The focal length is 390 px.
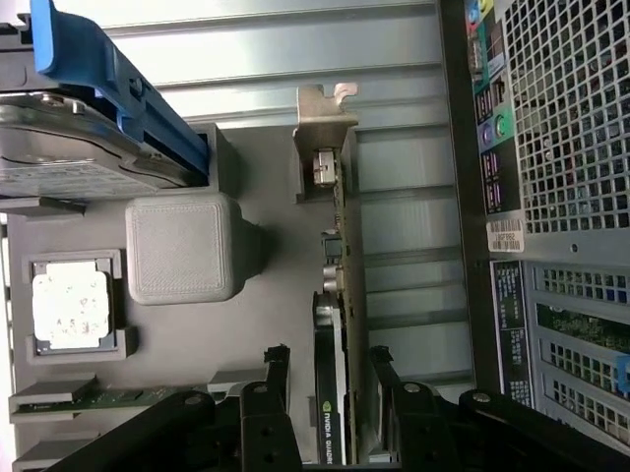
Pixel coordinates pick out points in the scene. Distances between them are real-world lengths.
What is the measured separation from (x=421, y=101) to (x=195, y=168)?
0.149 meters

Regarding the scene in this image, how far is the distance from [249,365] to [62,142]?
167 mm

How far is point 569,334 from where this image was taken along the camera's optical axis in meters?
0.194

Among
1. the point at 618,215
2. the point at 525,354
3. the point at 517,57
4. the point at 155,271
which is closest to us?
the point at 155,271

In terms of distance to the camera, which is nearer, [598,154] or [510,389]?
[598,154]

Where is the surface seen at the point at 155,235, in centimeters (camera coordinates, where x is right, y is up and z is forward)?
(-4.1, 0.1, 10.0)

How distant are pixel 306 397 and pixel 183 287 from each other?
0.543 feet

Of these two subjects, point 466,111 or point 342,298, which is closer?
point 342,298

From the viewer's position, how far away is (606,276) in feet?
0.538

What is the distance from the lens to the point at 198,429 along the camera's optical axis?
0.092 m

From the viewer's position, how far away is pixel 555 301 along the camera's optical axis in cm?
20.2

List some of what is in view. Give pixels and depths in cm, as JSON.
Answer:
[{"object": "memory stick", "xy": [79, 399], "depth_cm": 21.5}, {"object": "grey holder tray", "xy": [256, 325], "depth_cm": 24.0}, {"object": "gpu", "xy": [346, 245], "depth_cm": 16.2}, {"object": "blue rail", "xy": [148, 98], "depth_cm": 12.4}, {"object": "processor", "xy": [68, 304], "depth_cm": 21.9}, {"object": "grey block", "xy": [182, 245], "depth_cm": 9.9}]

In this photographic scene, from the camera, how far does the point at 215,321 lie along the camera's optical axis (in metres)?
0.239

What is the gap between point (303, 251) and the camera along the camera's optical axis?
0.241m

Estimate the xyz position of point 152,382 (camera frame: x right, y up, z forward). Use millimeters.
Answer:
(-99, -86, 235)

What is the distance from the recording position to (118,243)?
23.7cm

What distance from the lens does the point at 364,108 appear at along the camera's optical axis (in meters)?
0.246

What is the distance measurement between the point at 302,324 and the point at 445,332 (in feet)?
0.296
